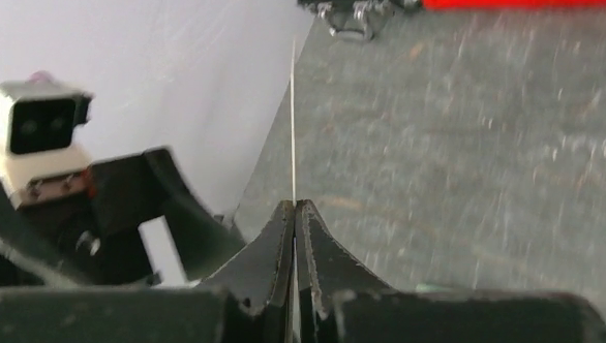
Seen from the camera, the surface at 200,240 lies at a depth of 30 cm.
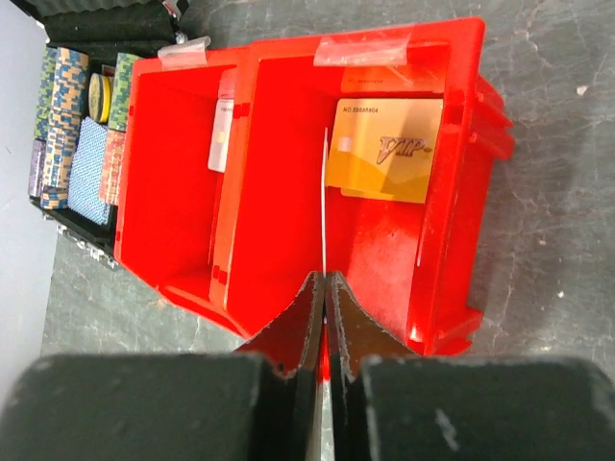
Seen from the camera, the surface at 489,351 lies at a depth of 21 cm.
